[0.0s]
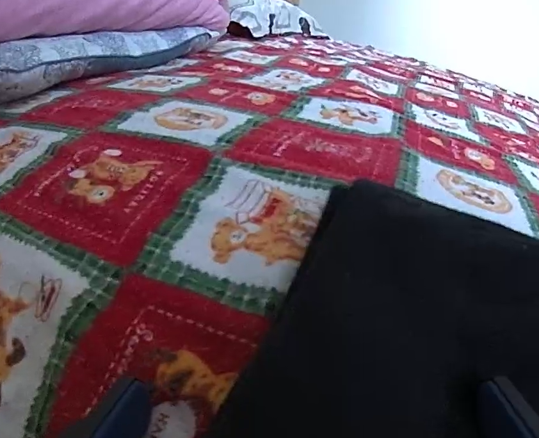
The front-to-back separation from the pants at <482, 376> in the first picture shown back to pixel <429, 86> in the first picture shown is 21 inches.
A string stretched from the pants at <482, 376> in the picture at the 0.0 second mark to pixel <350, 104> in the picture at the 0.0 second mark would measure 12 inches.
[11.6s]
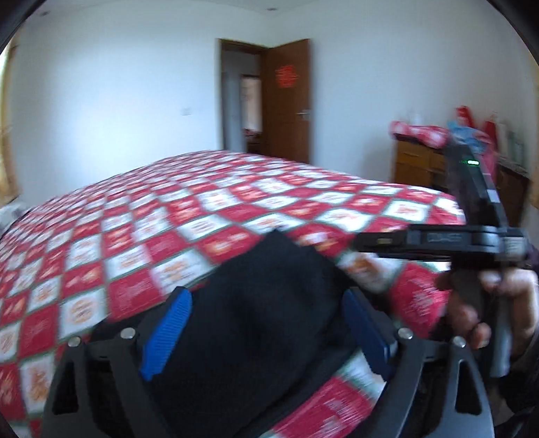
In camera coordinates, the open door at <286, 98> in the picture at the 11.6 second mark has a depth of 100 inches.
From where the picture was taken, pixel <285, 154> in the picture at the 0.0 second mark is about 9 inches away.
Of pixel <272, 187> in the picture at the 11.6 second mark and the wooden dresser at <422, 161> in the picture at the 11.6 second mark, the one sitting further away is the wooden dresser at <422, 161> in the picture at the 11.6 second mark.
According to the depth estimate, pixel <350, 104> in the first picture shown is 14 inches from the camera.
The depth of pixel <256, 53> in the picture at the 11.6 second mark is 99 inches.
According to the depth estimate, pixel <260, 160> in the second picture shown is 42 inches from the camera.
